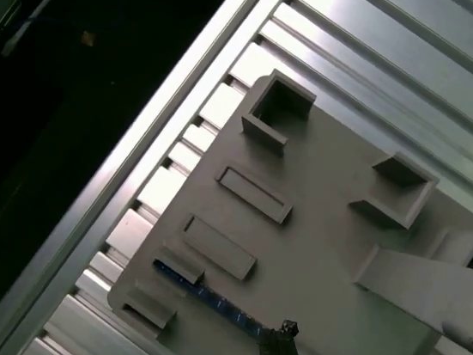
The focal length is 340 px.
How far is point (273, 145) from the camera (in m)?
0.232
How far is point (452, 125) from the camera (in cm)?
25.8
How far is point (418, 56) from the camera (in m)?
0.260
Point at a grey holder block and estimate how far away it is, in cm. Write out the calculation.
Location: (398, 188)
Edge pixels: (375, 223), (412, 163)
Apparent size = sqrt((412 - 375)**2 + (223 - 163)**2) = 70 px
Actual size ~ 4.8 cm
Distance = focal length * actual size / apparent size = 340 * 4.8 / 70 = 23.3 cm
